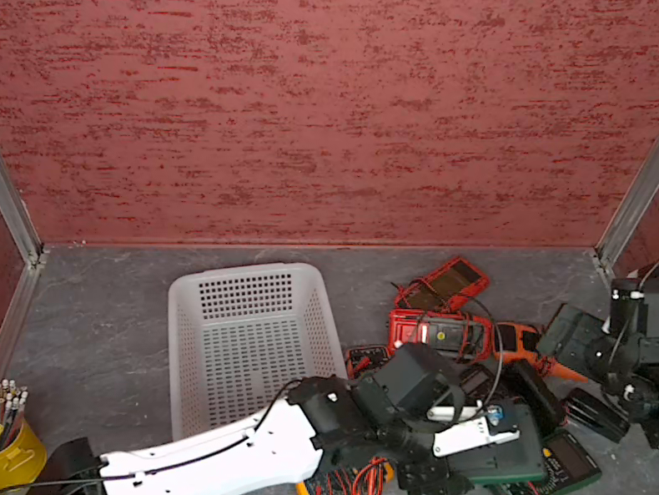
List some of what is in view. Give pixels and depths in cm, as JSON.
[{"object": "dark red flat multimeter", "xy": [446, 287], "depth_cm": 113.2}]
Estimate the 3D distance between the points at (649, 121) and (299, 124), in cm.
60.6
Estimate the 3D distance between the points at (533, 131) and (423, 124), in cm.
19.8
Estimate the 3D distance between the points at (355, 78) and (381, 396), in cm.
60.6
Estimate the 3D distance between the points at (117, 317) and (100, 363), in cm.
10.3
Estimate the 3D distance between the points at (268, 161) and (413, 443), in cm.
65.0
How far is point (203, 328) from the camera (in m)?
1.096
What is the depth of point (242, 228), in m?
1.236
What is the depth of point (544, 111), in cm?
102.7
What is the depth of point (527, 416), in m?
0.718
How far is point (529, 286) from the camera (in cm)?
117.2
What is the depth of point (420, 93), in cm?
99.8
